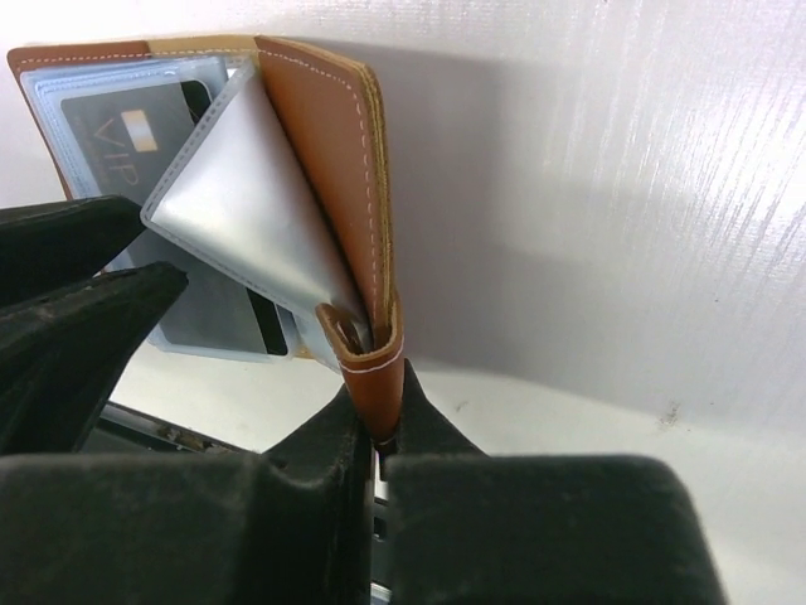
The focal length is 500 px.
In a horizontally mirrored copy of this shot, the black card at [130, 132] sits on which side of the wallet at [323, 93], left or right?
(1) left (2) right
2
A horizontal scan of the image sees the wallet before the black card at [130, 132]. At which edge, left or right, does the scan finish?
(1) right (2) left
2
